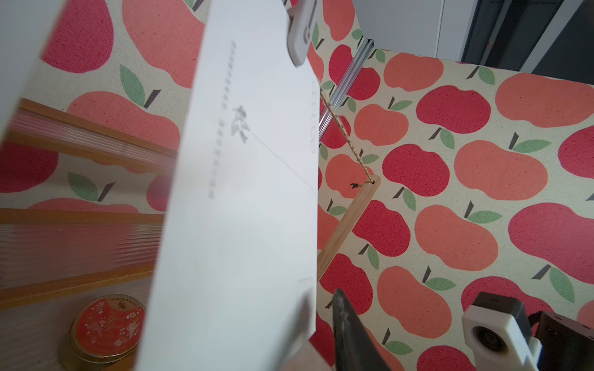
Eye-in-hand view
Up or down from the gripper's aim in the wrist cam: how far to the white clothespin near 302,13? Roughly is fine.

4 inches up

how far do the fingers have to go forward to get to the white clothespin near 302,13
Roughly is fine.

3 inches

